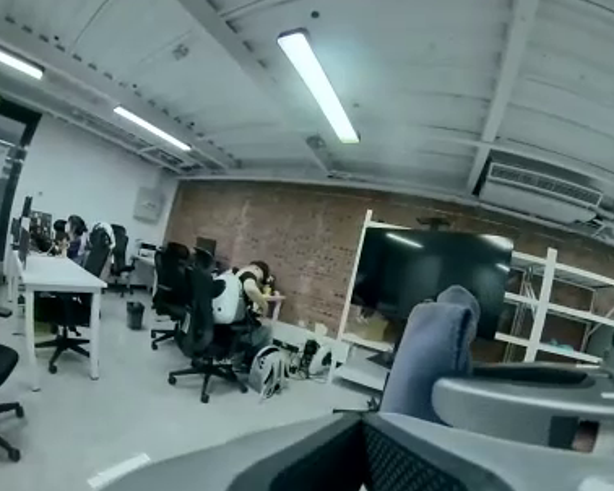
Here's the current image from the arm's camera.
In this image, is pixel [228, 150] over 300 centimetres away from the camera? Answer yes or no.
Yes.
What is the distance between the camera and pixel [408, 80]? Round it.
177 centimetres.
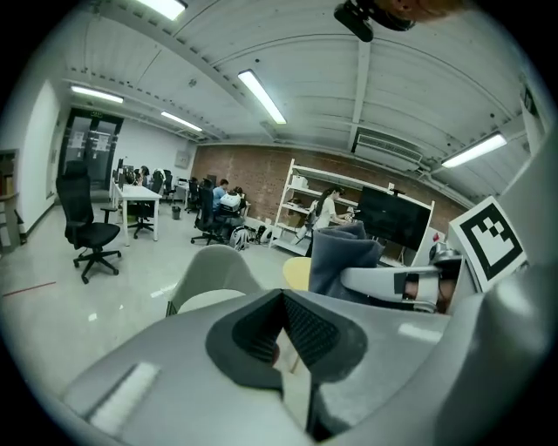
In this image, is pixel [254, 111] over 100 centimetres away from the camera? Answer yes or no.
Yes.
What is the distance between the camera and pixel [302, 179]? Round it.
248 centimetres.
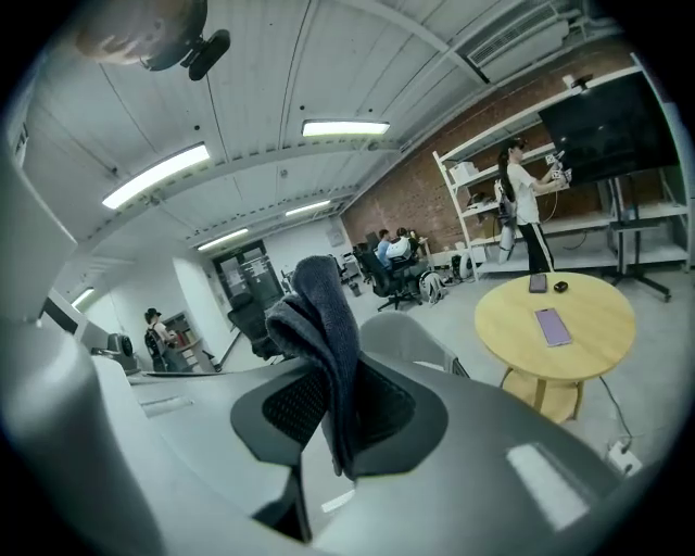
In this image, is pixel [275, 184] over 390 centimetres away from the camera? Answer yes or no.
No.
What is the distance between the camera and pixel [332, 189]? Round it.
413 centimetres.
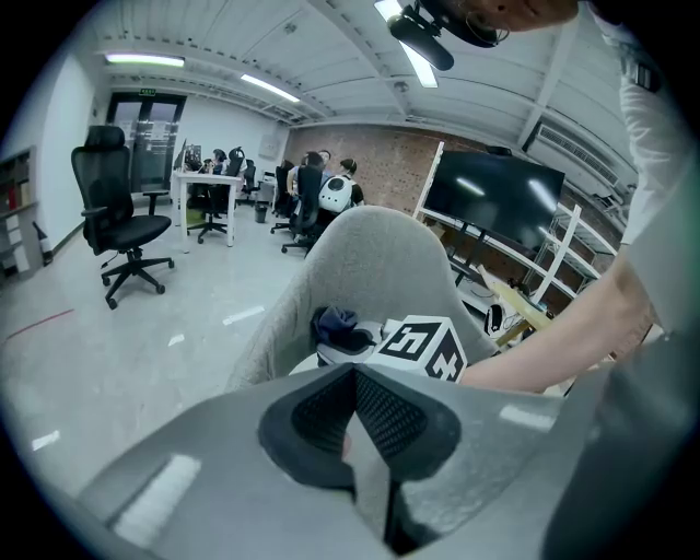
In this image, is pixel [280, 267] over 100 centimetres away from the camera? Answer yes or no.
Yes.
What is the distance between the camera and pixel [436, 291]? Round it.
34 centimetres.
